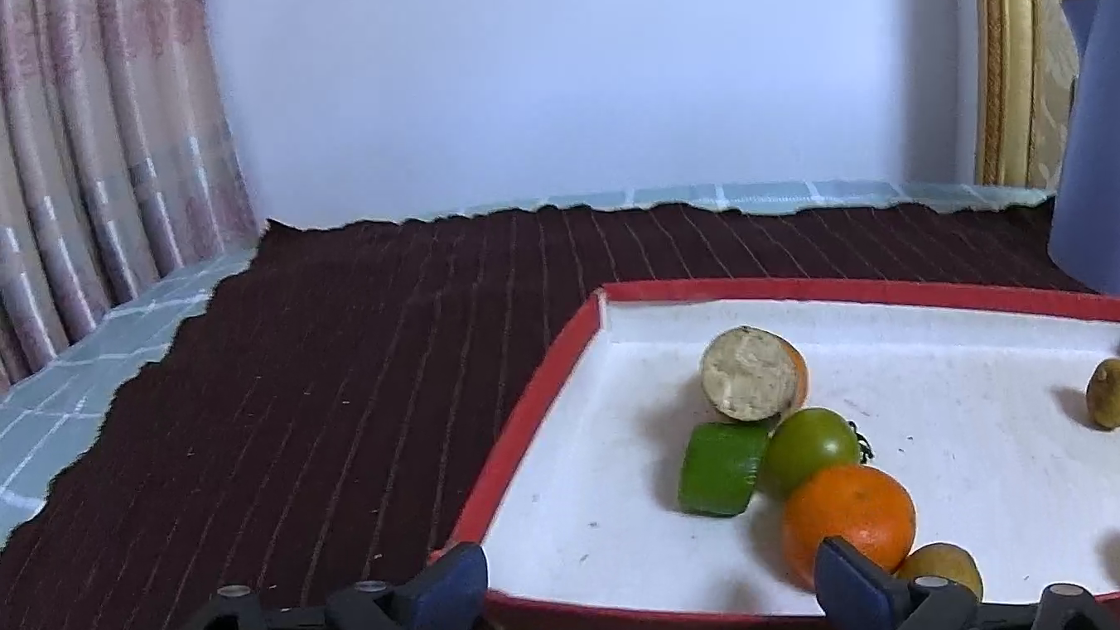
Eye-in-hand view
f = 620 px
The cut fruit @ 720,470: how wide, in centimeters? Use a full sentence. The width across the cut fruit @ 720,470 works out to 2.6 cm.
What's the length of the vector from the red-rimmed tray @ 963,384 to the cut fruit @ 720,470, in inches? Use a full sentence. In the real scene, the red-rimmed tray @ 963,384 and the cut fruit @ 720,470 are separated by 5.8 in, point to point.
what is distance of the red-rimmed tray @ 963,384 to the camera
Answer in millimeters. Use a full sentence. The z-distance from the camera to the red-rimmed tray @ 963,384 is 278 mm.
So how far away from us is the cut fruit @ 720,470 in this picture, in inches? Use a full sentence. From the viewpoint of this photo, the cut fruit @ 720,470 is 8.4 in away.
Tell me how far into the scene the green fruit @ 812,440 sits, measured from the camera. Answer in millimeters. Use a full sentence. Looking through the camera, the green fruit @ 812,440 is about 215 mm away.
